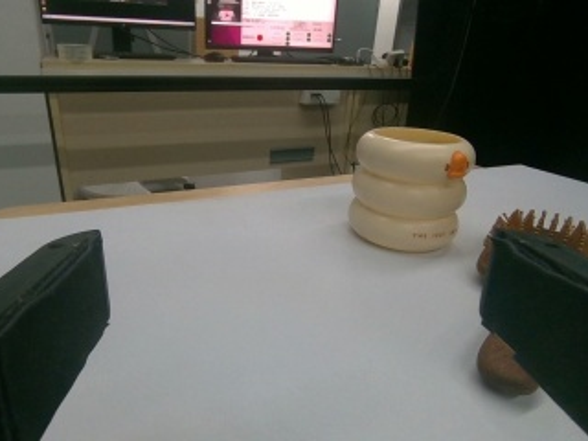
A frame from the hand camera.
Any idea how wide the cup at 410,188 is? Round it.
~10 centimeters

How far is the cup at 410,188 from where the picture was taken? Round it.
~34 centimeters

